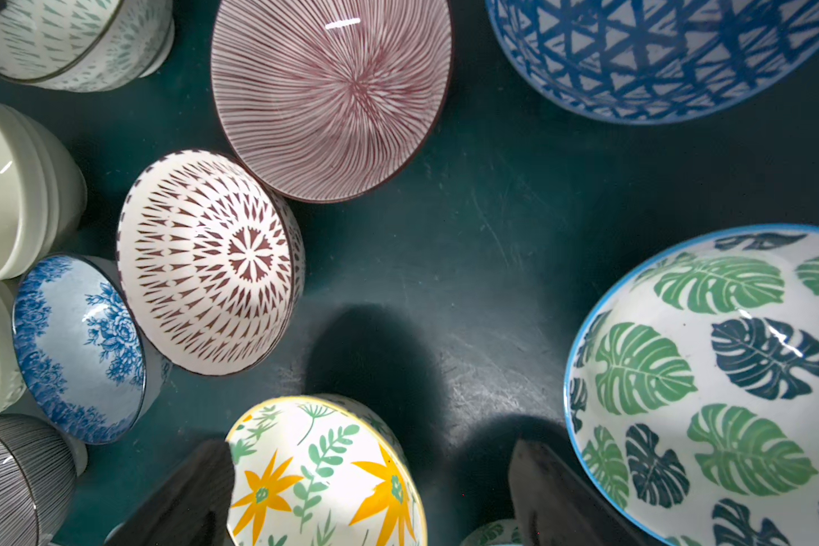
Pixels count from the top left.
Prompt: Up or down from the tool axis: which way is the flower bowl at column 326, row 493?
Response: It's down in the gripper's frame.

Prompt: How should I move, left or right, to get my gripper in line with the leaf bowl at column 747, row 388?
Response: Right, that's it.

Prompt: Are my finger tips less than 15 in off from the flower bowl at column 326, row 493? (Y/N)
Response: Y

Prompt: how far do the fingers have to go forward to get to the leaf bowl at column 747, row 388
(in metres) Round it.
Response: It's 0.07 m.

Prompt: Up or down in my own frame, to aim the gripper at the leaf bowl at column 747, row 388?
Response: Move down.

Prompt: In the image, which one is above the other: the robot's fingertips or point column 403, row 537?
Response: The robot's fingertips appear above point column 403, row 537 in the image.

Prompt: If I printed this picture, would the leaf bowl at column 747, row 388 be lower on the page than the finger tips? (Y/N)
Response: N.

